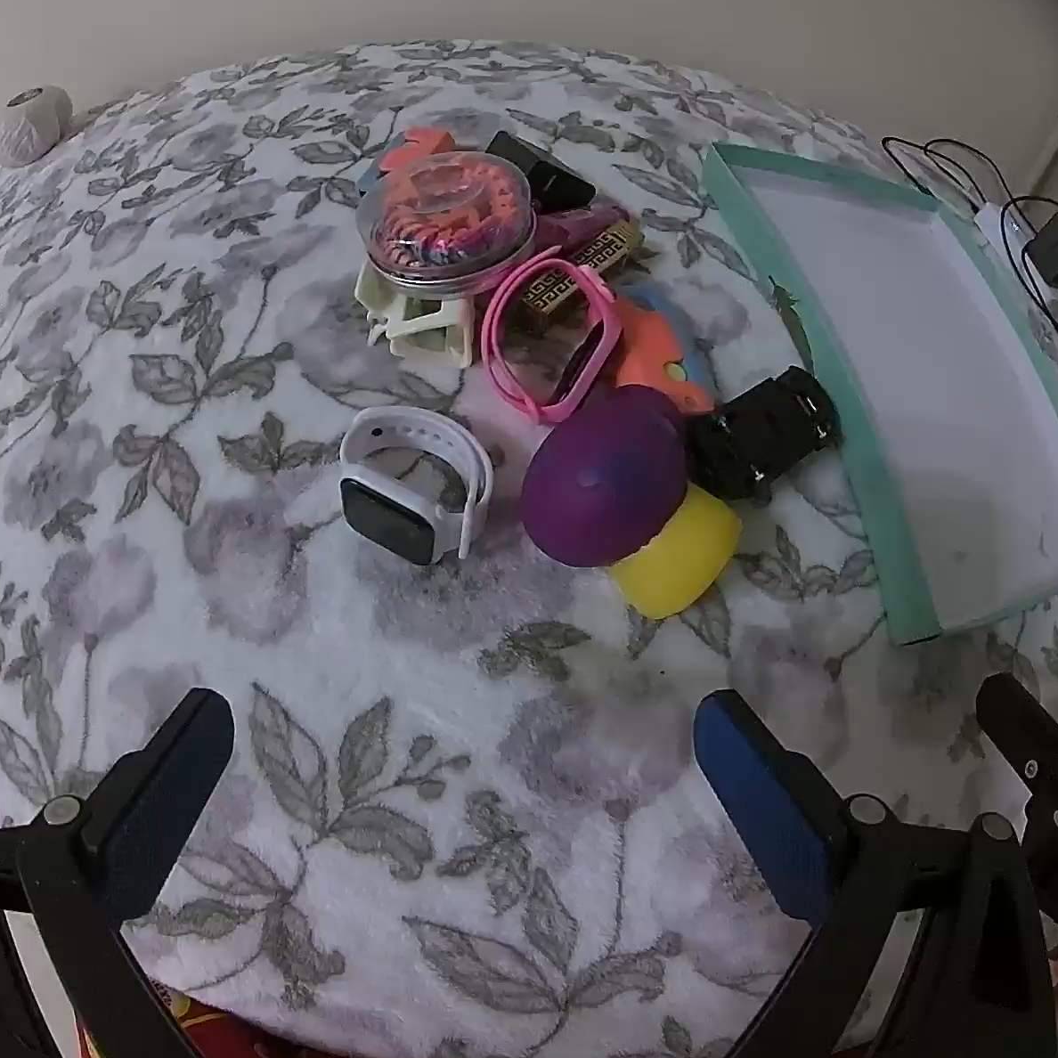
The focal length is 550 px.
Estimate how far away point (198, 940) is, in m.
0.149
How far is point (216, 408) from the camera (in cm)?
22.5
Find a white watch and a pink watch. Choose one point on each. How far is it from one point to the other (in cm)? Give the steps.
White watch: pixel (385, 509), depth ≈ 17.4 cm
Pink watch: pixel (603, 337), depth ≈ 19.1 cm
Offset in the image plane ≈ 10.2 cm
Depth offset = 19.1 − 17.4 = 1.7 cm
Distance = √(offset in the image plane² + depth offset²) = √(10.2² + 1.7²) = 10.3 cm
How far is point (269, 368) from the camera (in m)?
0.230
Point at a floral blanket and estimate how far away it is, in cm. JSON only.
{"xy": [464, 851], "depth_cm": 16.2}
